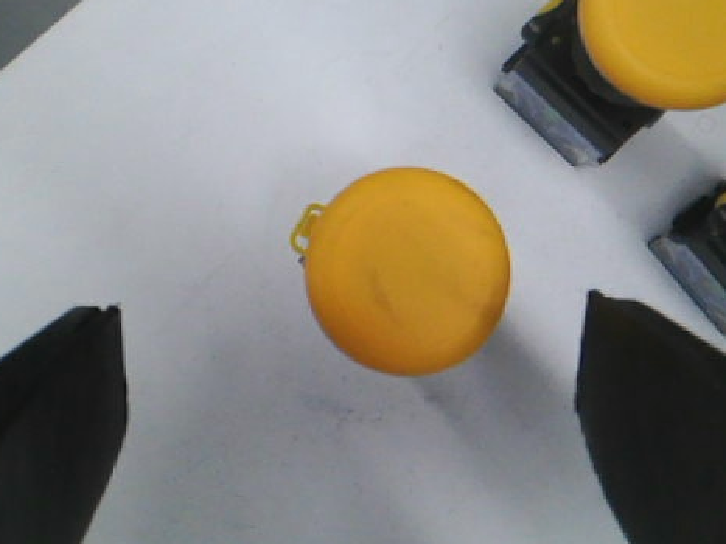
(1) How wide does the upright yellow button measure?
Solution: For the upright yellow button, the width is 0.04 m.
